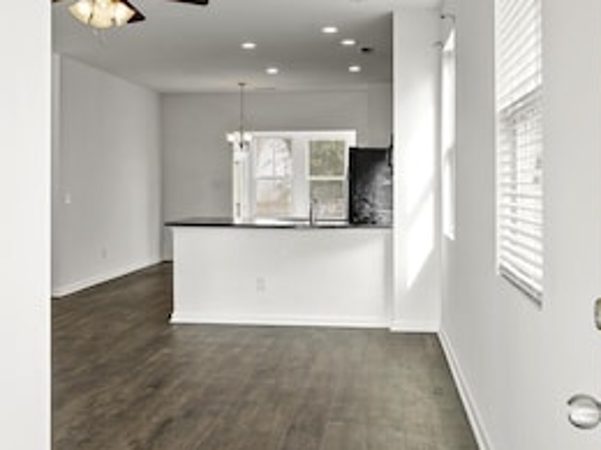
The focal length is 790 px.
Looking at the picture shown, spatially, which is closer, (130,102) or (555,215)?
(555,215)

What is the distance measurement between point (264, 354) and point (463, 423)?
6.34 ft

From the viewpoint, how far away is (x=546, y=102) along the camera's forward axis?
2.24 m

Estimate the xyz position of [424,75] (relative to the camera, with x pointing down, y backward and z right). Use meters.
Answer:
(-1.17, -6.10, 0.96)

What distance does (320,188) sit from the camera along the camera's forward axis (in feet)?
37.0

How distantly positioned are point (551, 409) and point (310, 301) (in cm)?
461

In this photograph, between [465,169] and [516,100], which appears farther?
[465,169]

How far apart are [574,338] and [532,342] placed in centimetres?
56

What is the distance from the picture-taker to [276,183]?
37.4 feet

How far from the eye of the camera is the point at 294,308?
269 inches

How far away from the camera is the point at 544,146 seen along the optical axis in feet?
7.50

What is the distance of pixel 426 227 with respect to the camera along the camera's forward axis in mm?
6223

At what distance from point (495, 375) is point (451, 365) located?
6.08ft

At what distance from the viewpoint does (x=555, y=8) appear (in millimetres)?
2108

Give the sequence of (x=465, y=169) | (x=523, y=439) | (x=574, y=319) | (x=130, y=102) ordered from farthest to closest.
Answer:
(x=130, y=102) > (x=465, y=169) > (x=523, y=439) > (x=574, y=319)

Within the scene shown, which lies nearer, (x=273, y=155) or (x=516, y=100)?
(x=516, y=100)

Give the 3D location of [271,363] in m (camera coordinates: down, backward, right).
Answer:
(0.92, -5.36, -0.19)

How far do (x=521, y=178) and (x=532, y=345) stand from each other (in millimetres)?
721

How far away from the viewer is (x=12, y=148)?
4.67 ft

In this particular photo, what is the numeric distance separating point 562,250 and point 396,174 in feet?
13.5

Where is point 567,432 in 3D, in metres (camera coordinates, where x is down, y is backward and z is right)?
(0.53, -2.06, 0.68)

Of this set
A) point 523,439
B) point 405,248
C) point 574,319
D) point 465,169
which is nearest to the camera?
point 574,319

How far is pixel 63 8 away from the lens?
19.9ft
